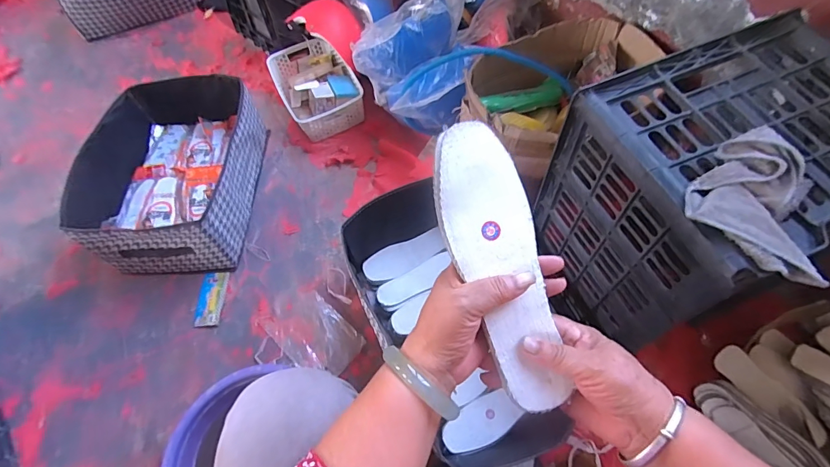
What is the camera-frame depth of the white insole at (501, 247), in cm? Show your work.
Edges: (454, 124), (548, 409)
True size across the line of sight ≈ 23.9 cm
Size in the image = √((548 - 454)² + (409 - 124)²) = 300 px
Focal length ≈ 420 px
Distance from the camera = focal length · true size / size in the image = 420 · 23.9 / 300 = 33.5 cm
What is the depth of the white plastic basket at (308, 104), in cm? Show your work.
Edges: (295, 44), (341, 132)
True size across the line of sight ≈ 27.7 cm
Size in the image = √((341 - 295)² + (132 - 44)²) = 99 px
Distance from the camera = focal length · true size / size in the image = 420 · 27.7 / 99 = 117.5 cm
